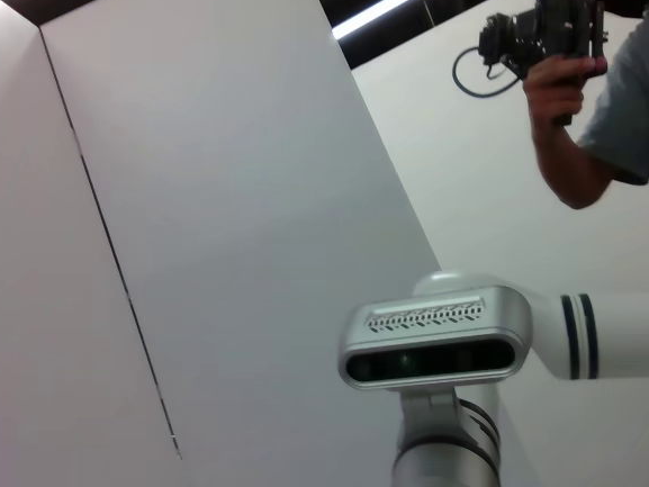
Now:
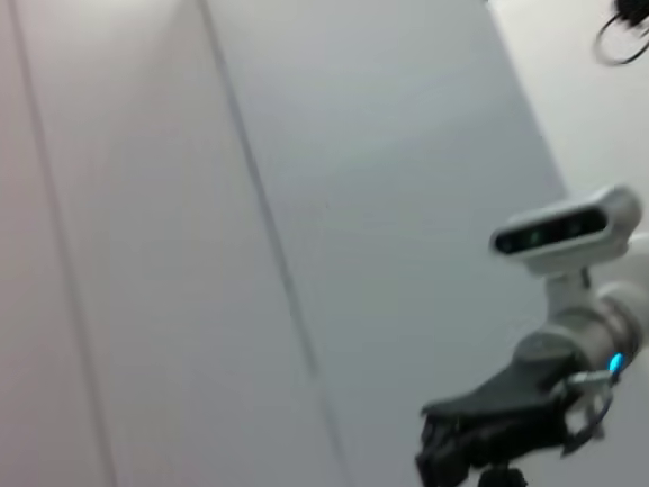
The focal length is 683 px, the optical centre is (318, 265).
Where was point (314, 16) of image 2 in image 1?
[171, 93]
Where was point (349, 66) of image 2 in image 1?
[209, 148]
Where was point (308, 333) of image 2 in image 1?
[162, 440]
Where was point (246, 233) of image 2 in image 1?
[91, 327]
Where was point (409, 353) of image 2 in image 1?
[278, 458]
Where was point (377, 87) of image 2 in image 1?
[240, 170]
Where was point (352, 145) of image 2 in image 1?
[213, 230]
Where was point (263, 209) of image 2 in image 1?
[111, 299]
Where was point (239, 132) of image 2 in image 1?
[83, 212]
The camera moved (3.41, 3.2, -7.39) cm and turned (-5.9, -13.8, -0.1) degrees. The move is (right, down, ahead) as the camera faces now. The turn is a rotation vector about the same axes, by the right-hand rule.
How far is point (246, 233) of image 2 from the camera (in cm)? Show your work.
In image 1: (91, 327)
Lens distortion: small
With the camera's turn undone = (91, 327) rotated by (5.9, 13.8, 0.1) degrees = (264, 255)
Disparity in y = 255 - 233 = 22 px
Pixels from centre = 255 - 265 = -10 px
Depth = (focal length · move down - pixels from centre · move ahead) / disparity = (683 · 3.2 - (-10) · (-7.39)) / 22 = (2185.6 - 73.9) / 22 = 2111.7 / 22 = 96.0 cm
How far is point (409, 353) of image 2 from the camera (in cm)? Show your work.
In image 1: (278, 458)
Lens distortion: small
With the camera's turn undone = (278, 458) rotated by (5.9, 13.8, 0.1) degrees = (443, 386)
Disparity in x = 443 - 409 = 34 px
Pixels from centre = 443 - 318 = 125 px
Depth = (focal length · move right - pixels from centre · move ahead) / disparity = (683 · 3.41 - 125 · (-7.39)) / 34 = (2329.03 - (-923.75)) / 34 = 3252.78 / 34 = 95.7 cm
